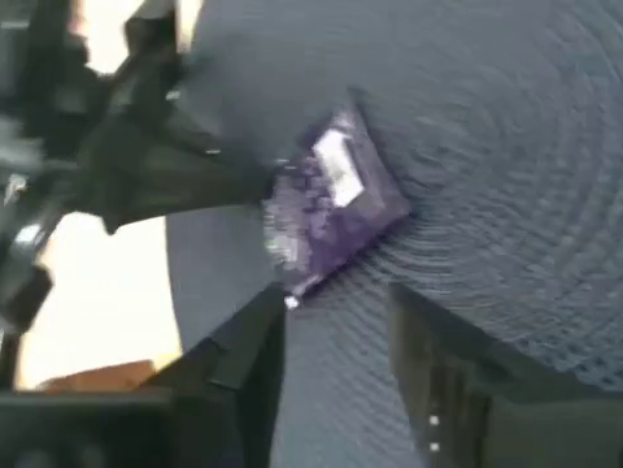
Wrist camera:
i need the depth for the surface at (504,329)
133 mm
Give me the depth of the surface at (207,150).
213 mm
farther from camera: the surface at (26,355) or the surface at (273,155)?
The surface at (26,355)
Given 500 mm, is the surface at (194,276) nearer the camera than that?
Yep
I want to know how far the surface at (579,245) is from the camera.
120 mm
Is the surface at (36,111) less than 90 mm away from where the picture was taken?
Nope
